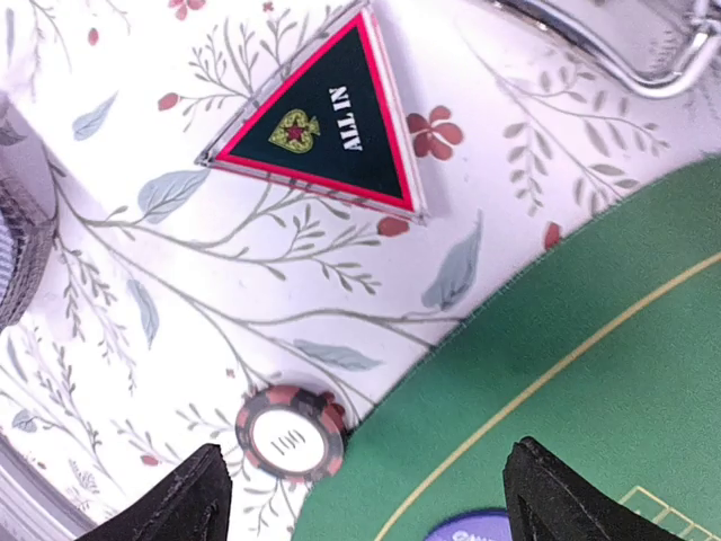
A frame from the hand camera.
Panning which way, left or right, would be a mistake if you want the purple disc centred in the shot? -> left
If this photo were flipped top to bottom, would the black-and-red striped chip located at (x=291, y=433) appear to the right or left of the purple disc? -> left
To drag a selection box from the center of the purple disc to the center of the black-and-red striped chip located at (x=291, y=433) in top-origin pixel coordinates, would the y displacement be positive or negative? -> negative
